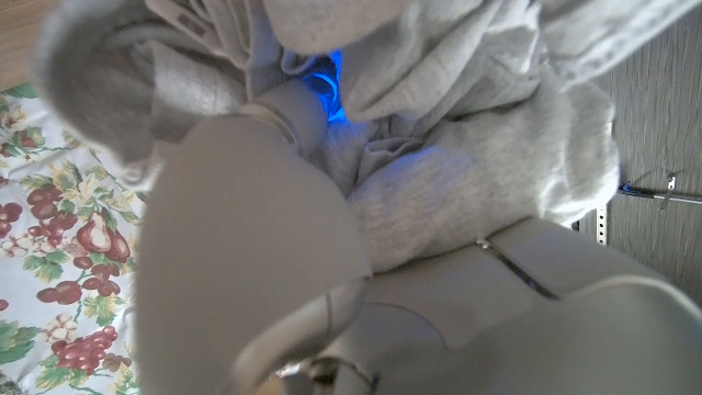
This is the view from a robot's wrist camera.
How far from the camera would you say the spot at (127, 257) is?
~0.421 m
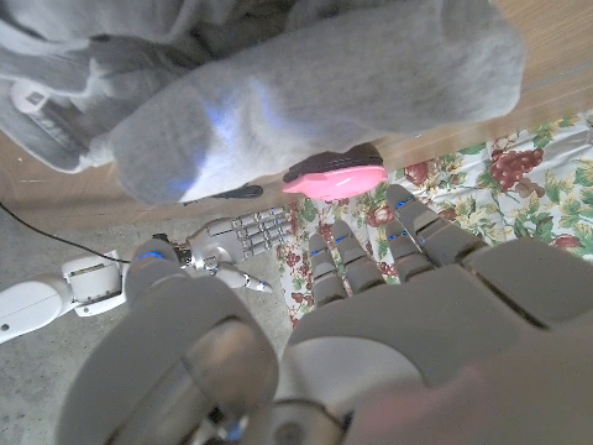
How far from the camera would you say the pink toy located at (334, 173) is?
~0.348 m
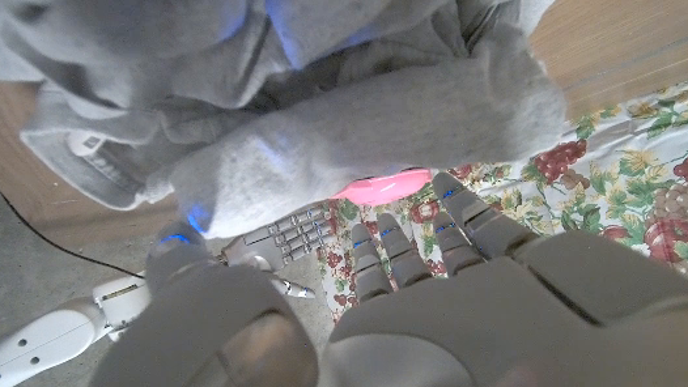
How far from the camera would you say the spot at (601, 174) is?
~0.482 m
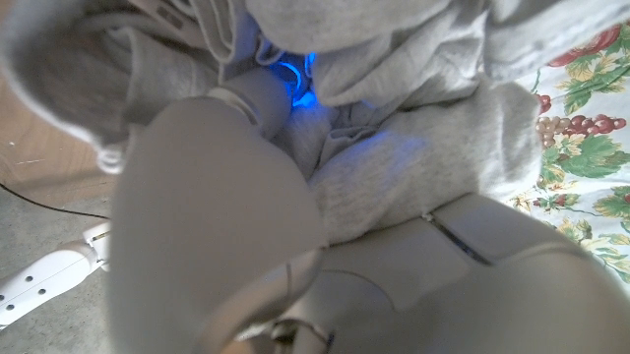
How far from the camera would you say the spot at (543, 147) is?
~0.463 m
